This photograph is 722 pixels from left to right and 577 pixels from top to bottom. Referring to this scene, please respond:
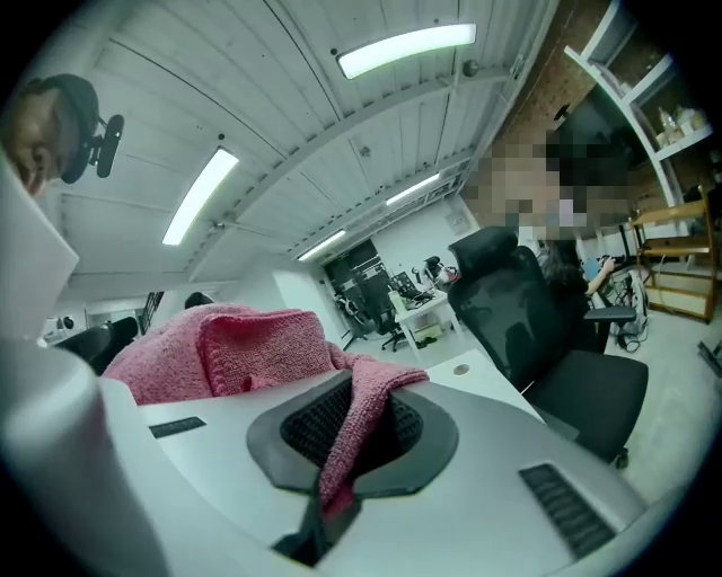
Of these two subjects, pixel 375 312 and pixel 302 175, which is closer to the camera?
pixel 302 175

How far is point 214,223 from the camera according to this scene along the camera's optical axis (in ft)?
5.239

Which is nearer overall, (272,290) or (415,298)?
(415,298)

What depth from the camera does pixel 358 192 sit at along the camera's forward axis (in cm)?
310.1

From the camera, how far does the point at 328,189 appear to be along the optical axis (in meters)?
2.642

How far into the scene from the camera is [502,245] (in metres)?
0.593

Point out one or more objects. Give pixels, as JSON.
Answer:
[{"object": "cloth", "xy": [226, 351]}]

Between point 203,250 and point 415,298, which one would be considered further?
point 203,250

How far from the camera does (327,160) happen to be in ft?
6.562

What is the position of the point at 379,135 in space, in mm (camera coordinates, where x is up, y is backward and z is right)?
(2079, -1889, 318)

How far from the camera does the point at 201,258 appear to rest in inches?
85.53

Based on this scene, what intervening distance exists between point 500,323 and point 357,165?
277.3 centimetres

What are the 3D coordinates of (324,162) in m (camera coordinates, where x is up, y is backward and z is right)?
(1.687, -2.008, -0.438)

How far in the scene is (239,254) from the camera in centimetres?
299.0

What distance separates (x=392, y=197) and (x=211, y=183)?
9.836ft

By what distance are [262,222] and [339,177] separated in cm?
146.5

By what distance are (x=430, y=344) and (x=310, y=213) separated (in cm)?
313.6

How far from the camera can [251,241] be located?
284.1 cm
